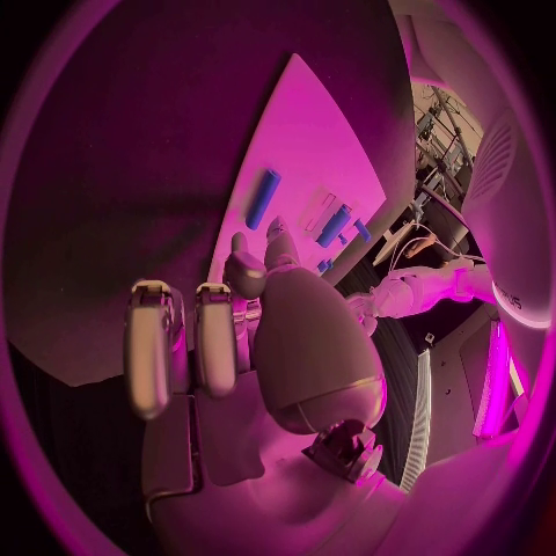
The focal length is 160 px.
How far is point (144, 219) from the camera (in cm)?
9.8
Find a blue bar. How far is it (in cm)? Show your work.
Location: (263, 197)
Endpoints: (248, 226), (274, 171)
Span in pixels = √((274 - 248)² + (226 - 171)²) = 61 px
Actual span ≈ 4.8 cm
Distance = focal length × actual span / span in pixels = 160 × 4.8 / 61 = 12.6 cm
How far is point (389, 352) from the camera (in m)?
1.586
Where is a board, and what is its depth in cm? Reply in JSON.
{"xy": [314, 139], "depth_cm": 12.4}
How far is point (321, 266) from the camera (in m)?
0.374
